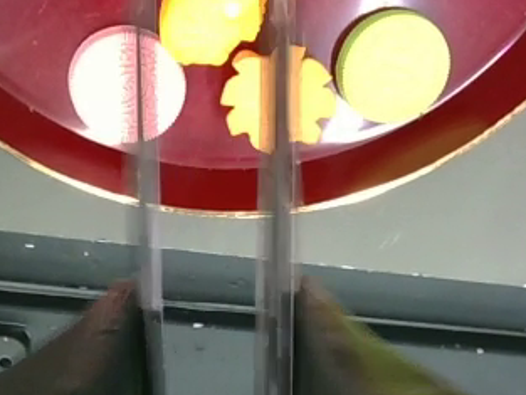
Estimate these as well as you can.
With the camera turned upside down around its lens axis, which side of the orange flower at x=310, y=100 would the green round at x=392, y=66 be on, left or right? Left
Sweeping your eyes across the image from left to right, which do you reach first, the green round at x=392, y=66 or the pink round at x=121, y=84? The pink round
On the horizontal interval spanning the centers of the orange flower at x=310, y=100 and the pink round at x=121, y=84, which end, left or right, is the orange flower at x=310, y=100 at? Right
